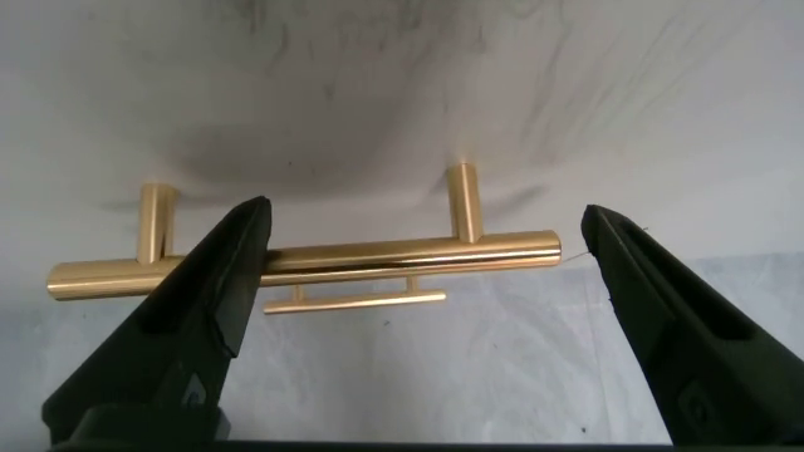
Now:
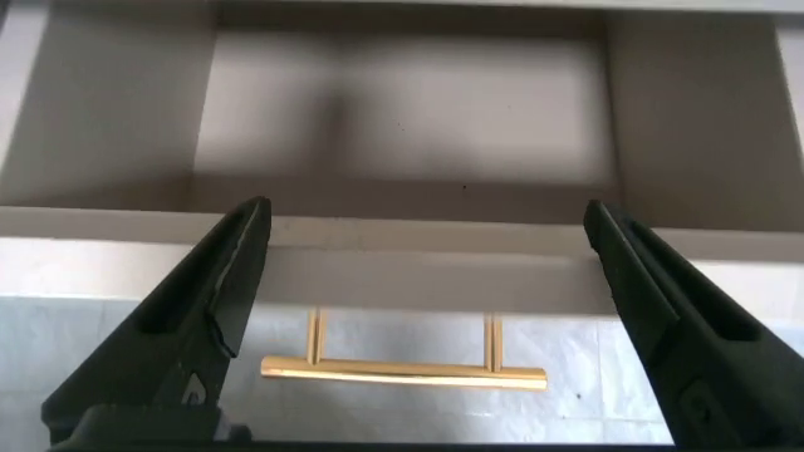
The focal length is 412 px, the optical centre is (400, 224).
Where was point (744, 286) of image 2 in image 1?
out of view
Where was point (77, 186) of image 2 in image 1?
out of view
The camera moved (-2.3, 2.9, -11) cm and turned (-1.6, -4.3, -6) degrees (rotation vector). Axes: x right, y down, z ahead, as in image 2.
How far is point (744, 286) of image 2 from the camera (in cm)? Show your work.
Match in image 1: out of view, so can't triangulate
Estimated depth ~ 13.2 cm
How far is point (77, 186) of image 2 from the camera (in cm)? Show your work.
Match in image 1: out of view, so can't triangulate
Estimated depth ~ 20.5 cm
